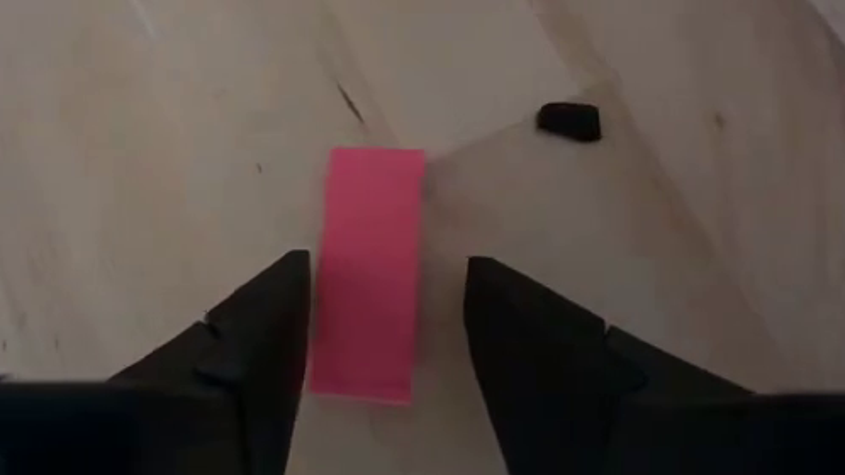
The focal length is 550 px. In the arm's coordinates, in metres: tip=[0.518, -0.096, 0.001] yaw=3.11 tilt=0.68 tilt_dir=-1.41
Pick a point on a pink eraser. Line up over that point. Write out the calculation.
Pink eraser: pixel (369, 272)
Spot straight below the gripper: (397, 283)
Error right in the picture ~ -0.005 m
Error up in the picture ~ 0.001 m
Picture right, in the arm's axes = (cos(yaw), sin(yaw)) = (cos(3.11), sin(3.11)) = (-1.000, 0.032)
Picture up, in the arm's axes = (-sin(yaw), cos(yaw)) = (-0.032, -1.000)
Move = error right * picture right + error up * picture up = -0.005 * (-1.000, 0.032) + 0.001 * (-0.032, -1.000) = (0.005, -0.001) m
New position = tip + move = (0.518, -0.096) + (0.005, -0.001) = (0.523, -0.097) m
Length of the move = sqrt(0.005**2 + (-0.001)**2) = 0.005 m
Lined up to begin with (within 0.02 m)? 0.005 < 0.02, so yes
